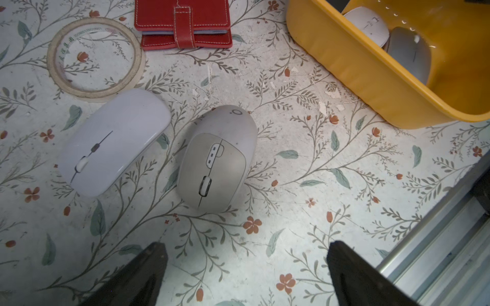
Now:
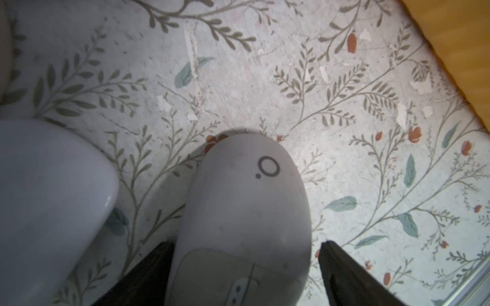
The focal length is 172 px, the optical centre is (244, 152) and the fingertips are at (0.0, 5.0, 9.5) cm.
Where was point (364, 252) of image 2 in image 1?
[307, 191]
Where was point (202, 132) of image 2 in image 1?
[210, 105]
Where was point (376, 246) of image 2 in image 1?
[316, 188]
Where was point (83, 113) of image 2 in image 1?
[161, 93]
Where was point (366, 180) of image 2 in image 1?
[303, 142]
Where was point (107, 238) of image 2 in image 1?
[158, 149]
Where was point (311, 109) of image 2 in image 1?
[266, 100]
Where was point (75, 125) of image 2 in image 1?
[157, 97]
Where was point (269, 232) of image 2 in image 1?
[231, 129]
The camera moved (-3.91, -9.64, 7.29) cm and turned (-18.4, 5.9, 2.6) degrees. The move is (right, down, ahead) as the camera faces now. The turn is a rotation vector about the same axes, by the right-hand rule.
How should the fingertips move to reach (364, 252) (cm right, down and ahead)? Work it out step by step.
Match in image 1: (307, 191)
Lens distortion: small
With the camera's turn undone = (307, 191) rotated by (18.4, -5.9, -2.6) degrees = (287, 132)
Shift in y = 132 - 252 = -120 px
Pixels from centre = 132 - 152 = -20 px
Depth = (focal length * move down - pixels from centre * move ahead) / shift = (172 * (-9.64) - (-20) * 7.29) / (-120) = (-1658.08 - (-145.8)) / (-120) = -1512.28 / (-120) = 12.6 cm
Right of the camera ≈ 8.8 cm
Down from the camera ≈ 6.9 cm
From the fingertips = (right, down, depth) - fingertips = (8.8, 6.9, 12.6) - (0.0, 5.0, 9.5) = (8.8, 1.9, 3.1) cm
Is that point where the fingertips would close? no
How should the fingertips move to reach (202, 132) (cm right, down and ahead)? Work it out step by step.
Match in image 1: (210, 105)
Lens distortion: small
With the camera's turn undone = (210, 105) rotated by (18.4, -5.9, -2.6) degrees = (180, 37)
Shift in y = 37 - 132 = -95 px
Pixels from centre = 37 - 152 = -115 px
Depth = (focal length * move down - pixels from centre * move ahead) / shift = (172 * (-9.64) - (-115) * 7.29) / (-95) = (-1658.08 - (-838.35)) / (-95) = -819.73 / (-95) = 8.6 cm
Right of the camera = (x - centre x) * depth / focal length = (202 - 244) * 8.6 / 172 = -2.1 cm
Down from the camera = (y - centre y) * depth / focal length = (132 - 152) * 8.6 / 172 = -1.0 cm
From the fingertips = (right, down, depth) - fingertips = (-2.1, -1.0, 8.6) - (0.0, 5.0, 9.5) = (-2.1, -6.0, -0.9) cm
Is that point where the fingertips would close? no
